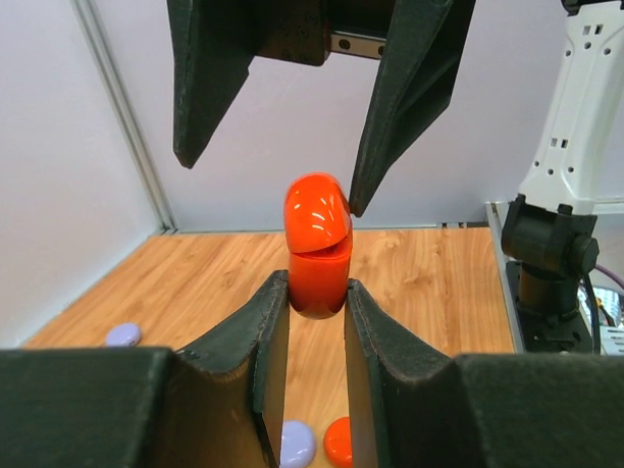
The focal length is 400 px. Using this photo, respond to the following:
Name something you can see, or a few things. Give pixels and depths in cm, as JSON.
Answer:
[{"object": "charging case", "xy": [317, 245], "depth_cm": 12.3}]

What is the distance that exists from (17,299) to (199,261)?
0.965 ft

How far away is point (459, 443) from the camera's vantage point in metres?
0.036

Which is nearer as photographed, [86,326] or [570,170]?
[570,170]

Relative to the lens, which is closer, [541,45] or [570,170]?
[570,170]

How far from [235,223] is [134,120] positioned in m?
0.315

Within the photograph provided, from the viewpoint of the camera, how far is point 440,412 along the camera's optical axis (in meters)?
0.041

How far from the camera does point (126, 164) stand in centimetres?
88.3

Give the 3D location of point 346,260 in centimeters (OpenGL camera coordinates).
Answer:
(1.1, -0.8, -12.7)

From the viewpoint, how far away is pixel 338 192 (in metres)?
0.136

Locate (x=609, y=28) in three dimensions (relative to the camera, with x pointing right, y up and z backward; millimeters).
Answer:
(265, 184, -346)

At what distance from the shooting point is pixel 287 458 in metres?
0.362

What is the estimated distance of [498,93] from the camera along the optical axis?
667 mm

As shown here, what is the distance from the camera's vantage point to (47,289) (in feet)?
2.305

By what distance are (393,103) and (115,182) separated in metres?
0.846

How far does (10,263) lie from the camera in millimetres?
643

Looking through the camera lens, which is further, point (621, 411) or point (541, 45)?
point (541, 45)
